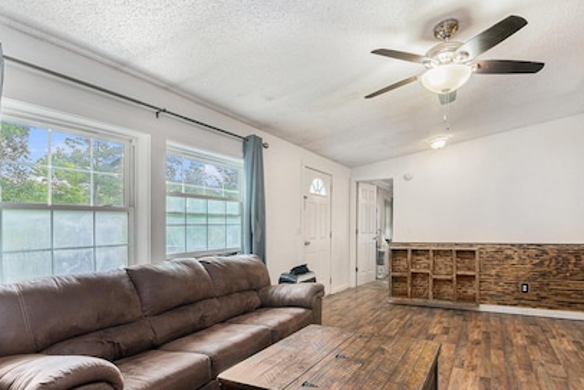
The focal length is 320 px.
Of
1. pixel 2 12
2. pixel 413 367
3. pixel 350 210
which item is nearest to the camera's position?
pixel 413 367

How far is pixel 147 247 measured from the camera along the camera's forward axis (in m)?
2.97

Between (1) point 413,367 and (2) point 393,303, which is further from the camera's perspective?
(2) point 393,303

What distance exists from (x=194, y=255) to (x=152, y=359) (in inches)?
62.0

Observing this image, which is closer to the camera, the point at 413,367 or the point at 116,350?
the point at 413,367

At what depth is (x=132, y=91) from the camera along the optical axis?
2.93m

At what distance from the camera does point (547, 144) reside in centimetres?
454

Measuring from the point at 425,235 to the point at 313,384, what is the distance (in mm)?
4692

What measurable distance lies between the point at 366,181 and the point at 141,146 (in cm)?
454

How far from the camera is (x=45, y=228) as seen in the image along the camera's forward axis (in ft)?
8.07

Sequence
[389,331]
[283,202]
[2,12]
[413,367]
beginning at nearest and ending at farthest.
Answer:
[413,367], [2,12], [389,331], [283,202]

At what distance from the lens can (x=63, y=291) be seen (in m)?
2.00

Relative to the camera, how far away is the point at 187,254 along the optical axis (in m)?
3.40

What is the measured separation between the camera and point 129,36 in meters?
2.37

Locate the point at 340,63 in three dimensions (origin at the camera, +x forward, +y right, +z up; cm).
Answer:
(272, 42, 102)

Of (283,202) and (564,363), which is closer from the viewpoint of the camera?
(564,363)

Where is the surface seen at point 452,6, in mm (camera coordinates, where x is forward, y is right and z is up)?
(2084, 1031, 1165)

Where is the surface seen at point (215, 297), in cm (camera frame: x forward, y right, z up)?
(278, -62, -89)

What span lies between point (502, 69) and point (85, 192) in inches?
124

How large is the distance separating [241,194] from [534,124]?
446 cm

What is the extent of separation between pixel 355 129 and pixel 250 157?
1.47 metres

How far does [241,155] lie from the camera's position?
3.94 metres

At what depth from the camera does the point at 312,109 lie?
12.0ft
